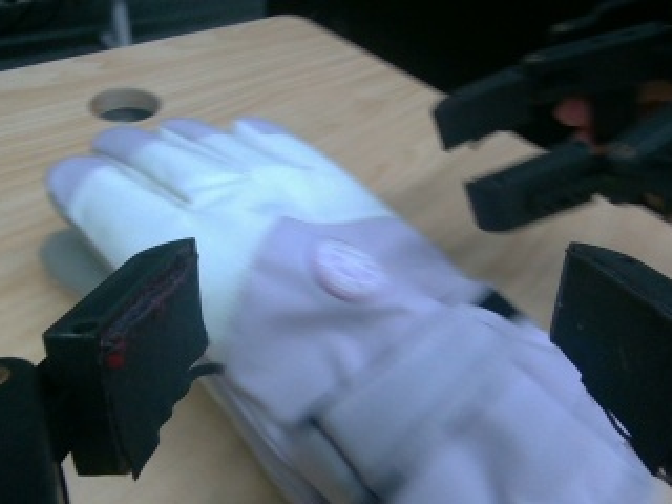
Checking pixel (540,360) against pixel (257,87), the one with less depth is pixel (540,360).
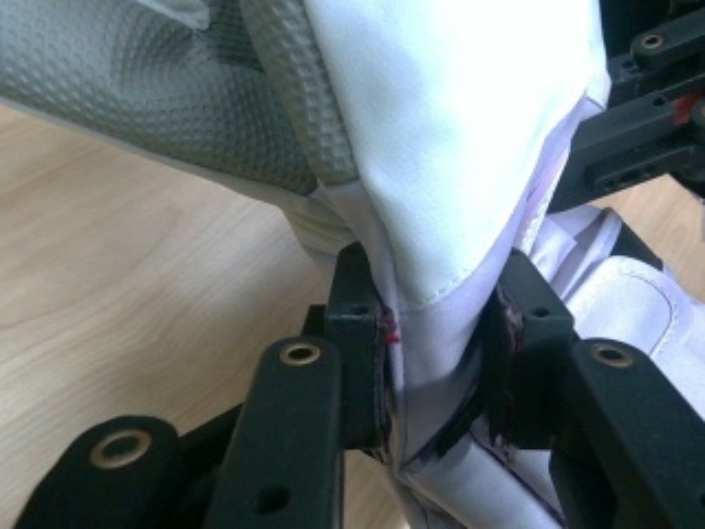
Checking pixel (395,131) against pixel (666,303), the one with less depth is pixel (395,131).
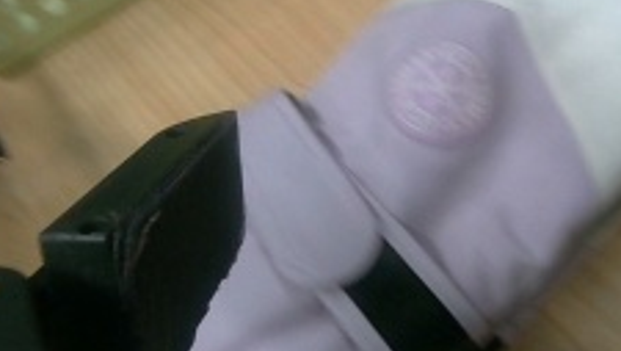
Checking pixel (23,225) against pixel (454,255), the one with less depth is pixel (454,255).
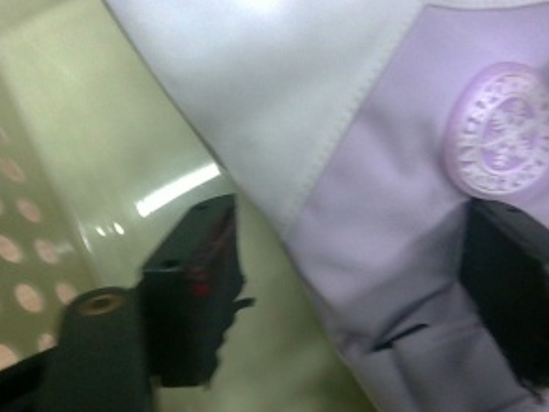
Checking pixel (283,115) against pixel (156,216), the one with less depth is pixel (283,115).
